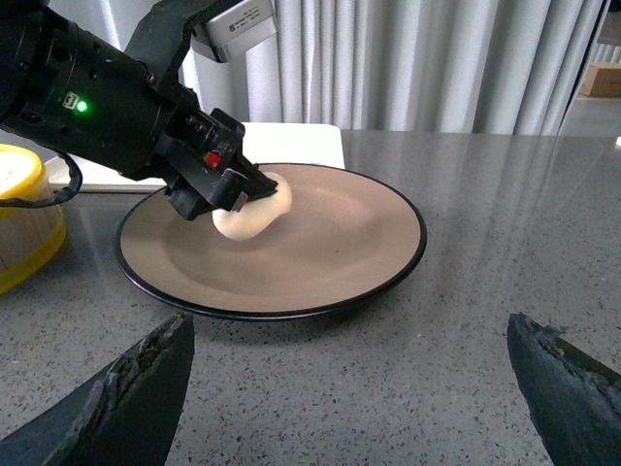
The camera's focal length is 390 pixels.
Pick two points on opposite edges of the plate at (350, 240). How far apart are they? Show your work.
True span ≈ 20.9 cm
Opposite edges: (118, 261), (423, 223)
Apparent span = √((423 − 118)² + (261 − 223)²) = 307 px
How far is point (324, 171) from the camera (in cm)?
37.5
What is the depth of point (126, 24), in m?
0.625
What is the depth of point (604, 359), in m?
0.236
